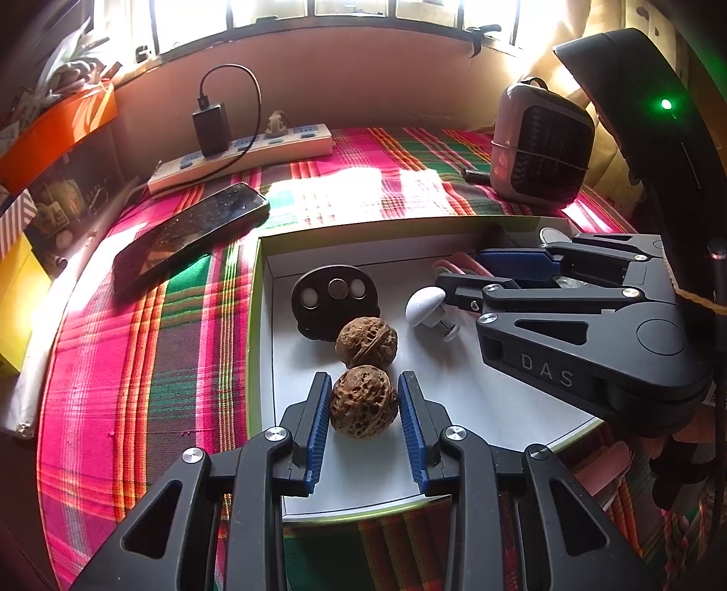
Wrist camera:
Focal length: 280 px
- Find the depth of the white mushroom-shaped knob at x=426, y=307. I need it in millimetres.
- 140 mm
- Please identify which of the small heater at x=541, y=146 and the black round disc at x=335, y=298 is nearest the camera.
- The black round disc
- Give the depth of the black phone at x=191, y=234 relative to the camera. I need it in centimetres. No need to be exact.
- 20 cm
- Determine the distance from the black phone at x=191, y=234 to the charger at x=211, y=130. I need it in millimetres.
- 179 mm
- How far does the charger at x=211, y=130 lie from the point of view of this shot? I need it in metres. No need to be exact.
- 0.26 m
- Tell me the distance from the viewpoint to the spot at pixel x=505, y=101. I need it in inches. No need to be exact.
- 7 in
